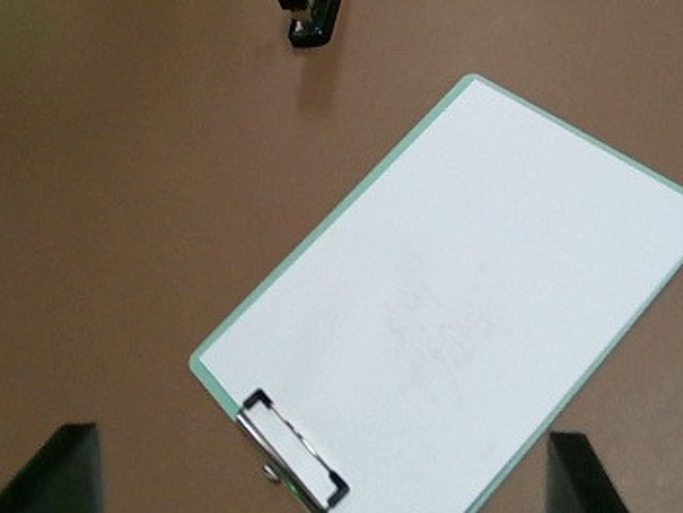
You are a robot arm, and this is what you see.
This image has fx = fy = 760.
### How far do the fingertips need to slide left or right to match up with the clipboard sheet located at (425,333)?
43 mm to the right

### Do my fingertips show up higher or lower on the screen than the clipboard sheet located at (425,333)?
lower

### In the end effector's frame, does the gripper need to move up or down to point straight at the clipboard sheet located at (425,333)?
down

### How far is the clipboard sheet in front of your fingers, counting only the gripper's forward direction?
322 mm

